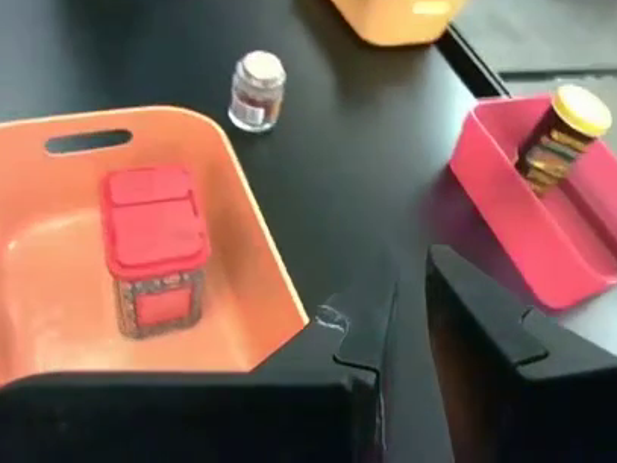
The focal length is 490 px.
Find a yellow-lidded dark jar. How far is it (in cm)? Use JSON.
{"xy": [576, 122], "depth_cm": 39.2}
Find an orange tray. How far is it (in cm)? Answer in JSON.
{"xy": [17, 192], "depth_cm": 28.2}
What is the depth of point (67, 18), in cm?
43.5
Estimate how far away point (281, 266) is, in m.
0.256
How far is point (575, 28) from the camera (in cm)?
285.4
